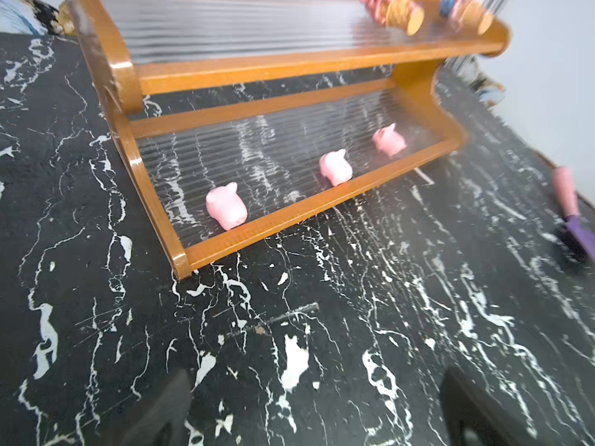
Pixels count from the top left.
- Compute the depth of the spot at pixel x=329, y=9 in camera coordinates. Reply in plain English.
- In camera coordinates, the spot at pixel x=329, y=9 has a depth of 294 mm.
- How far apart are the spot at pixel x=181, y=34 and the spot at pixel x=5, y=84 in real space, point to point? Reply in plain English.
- The spot at pixel x=181, y=34 and the spot at pixel x=5, y=84 sit about 288 mm from each other.
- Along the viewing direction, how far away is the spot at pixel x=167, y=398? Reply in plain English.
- The camera is separated from the spot at pixel x=167, y=398 by 81 mm.
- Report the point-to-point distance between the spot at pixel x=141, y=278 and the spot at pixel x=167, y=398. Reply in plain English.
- A string stretched from the spot at pixel x=141, y=278 to the spot at pixel x=167, y=398 would measure 204 mm.
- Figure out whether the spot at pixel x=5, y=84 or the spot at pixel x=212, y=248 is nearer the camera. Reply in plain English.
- Weighing the spot at pixel x=212, y=248 against the spot at pixel x=5, y=84 for camera distance, the nearer is the spot at pixel x=212, y=248.
